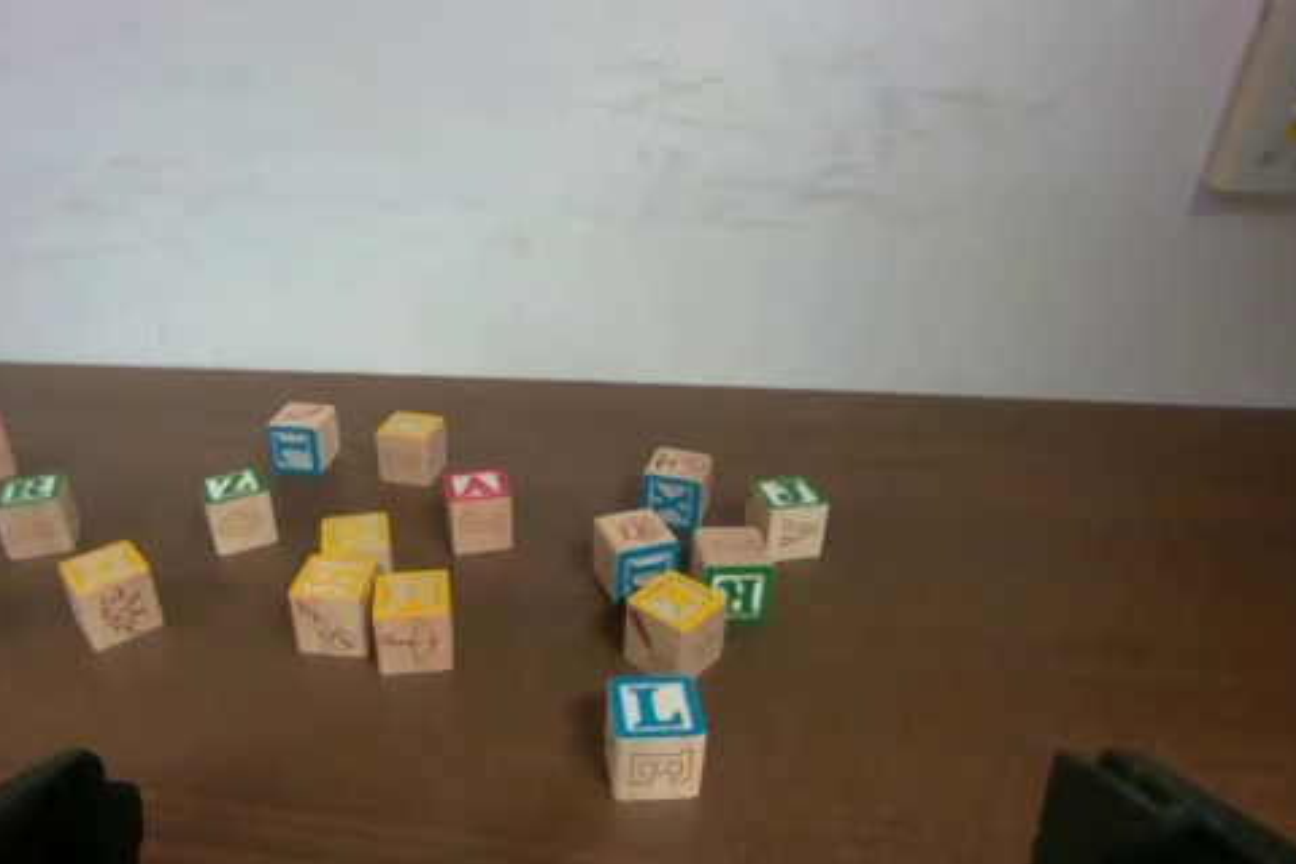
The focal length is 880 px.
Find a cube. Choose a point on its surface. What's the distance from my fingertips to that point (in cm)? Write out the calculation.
Where the fingertips would meet: pixel (541, 805), depth ≈ 9.5 cm
Cube: pixel (409, 606), depth ≈ 35.5 cm
Ahead = object depth - fingertip depth = 35.5 - 9.5 = 26.0 cm
Right of the fingertips ≈ -5.4 cm
Down from the fingertips ≈ 1.5 cm
Total distance = √(ahead² + right² + down²) = √(26.0² + (-5.4)² + 1.5²) = 26.6 cm
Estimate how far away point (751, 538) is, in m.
0.396
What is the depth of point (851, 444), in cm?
54.7
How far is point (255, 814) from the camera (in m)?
0.303
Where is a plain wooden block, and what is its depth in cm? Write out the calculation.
Position in the image: (39, 522)
Opposite edges: (29, 475), (42, 555)
Size in pixels = √((42 - 29)² + (555 - 475)²) = 81 px
Physical size ≈ 4.1 cm
Distance = focal length × physical size / size in pixels = 880 × 4.1 / 81 = 44.5 cm
